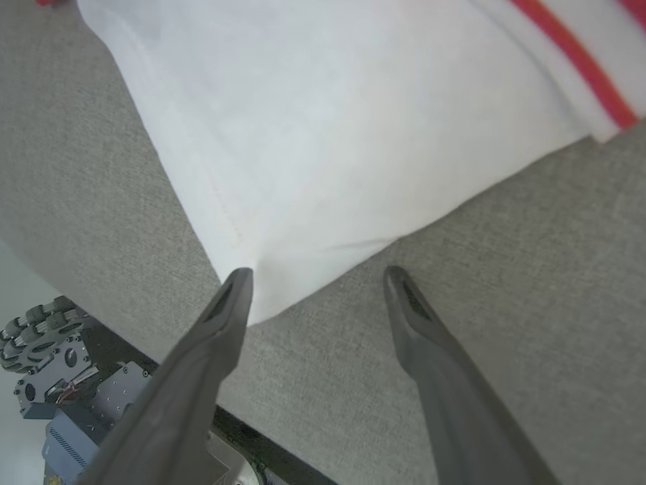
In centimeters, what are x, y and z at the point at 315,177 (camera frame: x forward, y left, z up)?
(9.6, 0.2, 1.9)

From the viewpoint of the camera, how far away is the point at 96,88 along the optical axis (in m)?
0.13

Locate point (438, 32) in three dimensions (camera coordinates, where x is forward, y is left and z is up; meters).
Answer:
(0.078, -0.028, 0.051)

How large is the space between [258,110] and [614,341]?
4.29 inches

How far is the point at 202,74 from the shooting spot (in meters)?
0.10

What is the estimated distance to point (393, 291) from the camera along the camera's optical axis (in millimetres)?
87

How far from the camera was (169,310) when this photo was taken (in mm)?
126

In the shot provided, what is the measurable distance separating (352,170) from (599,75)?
60mm

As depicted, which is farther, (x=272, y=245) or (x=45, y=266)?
(x=45, y=266)

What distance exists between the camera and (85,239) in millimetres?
138

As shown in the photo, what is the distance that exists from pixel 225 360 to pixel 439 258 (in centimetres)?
5.9

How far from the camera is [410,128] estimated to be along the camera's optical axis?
0.09 m

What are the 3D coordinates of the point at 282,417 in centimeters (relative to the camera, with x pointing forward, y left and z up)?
(11.6, 1.4, -6.2)

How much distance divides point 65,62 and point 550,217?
0.18 metres

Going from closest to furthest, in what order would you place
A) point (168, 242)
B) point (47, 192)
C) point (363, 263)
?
1. point (363, 263)
2. point (168, 242)
3. point (47, 192)

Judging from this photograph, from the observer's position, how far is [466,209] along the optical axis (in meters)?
0.08

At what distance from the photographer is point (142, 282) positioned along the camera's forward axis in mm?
128

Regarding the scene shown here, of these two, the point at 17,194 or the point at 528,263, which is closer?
the point at 528,263

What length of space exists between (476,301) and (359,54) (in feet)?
0.23

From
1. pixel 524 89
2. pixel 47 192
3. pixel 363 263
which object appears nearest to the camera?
pixel 524 89

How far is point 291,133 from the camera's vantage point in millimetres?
97

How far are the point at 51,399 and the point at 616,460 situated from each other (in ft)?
1.67

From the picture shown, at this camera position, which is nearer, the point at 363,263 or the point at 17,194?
the point at 363,263
